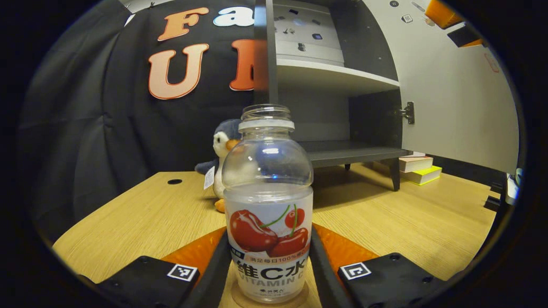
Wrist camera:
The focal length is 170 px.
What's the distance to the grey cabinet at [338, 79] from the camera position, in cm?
approximately 33 centimeters

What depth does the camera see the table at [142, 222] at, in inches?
approximately 10 inches

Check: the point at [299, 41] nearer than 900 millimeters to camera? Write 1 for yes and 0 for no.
1

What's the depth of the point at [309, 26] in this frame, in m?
approximately 0.48 meters

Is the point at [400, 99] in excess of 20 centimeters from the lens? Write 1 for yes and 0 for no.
1

